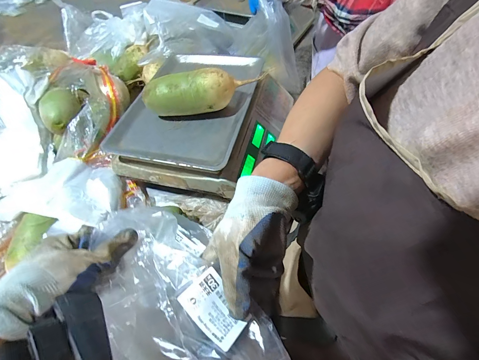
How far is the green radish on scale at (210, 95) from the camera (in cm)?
47.0
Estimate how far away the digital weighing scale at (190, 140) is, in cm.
52.4
